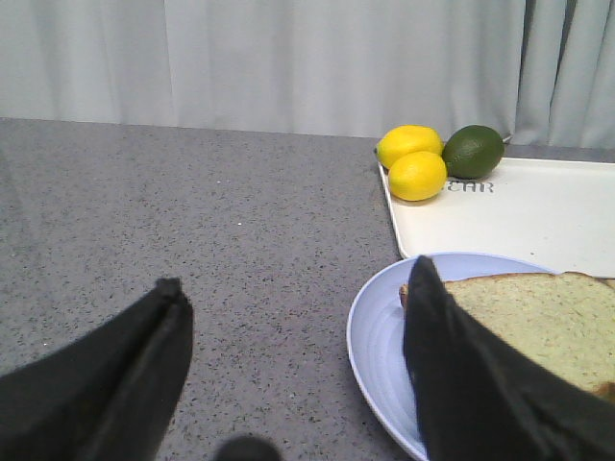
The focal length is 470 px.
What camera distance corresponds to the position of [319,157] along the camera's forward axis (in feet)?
2.172

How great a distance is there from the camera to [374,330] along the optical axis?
1.177ft

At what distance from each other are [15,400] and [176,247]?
15.96 inches

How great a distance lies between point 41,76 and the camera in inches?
27.69

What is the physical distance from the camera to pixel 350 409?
0.311 meters

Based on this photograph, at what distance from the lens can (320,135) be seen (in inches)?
28.75

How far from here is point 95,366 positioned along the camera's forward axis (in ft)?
0.239

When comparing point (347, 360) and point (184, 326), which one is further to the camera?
point (347, 360)

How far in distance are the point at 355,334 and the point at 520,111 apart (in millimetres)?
526

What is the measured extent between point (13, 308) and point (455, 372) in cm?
39.3

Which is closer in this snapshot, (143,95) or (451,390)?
(451,390)

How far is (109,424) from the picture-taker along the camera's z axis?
0.243 ft

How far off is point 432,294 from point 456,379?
0.065ft

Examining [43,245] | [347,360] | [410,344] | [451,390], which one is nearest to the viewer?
[451,390]

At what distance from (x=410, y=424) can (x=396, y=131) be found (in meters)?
0.377

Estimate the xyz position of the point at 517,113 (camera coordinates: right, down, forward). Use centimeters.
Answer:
(31.3, -14.6, 71.4)

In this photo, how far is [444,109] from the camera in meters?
0.714

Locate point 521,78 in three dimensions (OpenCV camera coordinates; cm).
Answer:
(30.7, -19.2, 68.8)

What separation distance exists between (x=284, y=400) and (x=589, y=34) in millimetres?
648

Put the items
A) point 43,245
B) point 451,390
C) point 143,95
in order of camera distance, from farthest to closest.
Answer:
point 143,95 > point 43,245 > point 451,390

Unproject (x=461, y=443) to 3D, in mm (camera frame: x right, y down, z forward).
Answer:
(28, 42, 86)

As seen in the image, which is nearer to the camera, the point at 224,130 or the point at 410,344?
the point at 410,344

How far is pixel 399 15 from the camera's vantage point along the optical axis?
0.644 meters
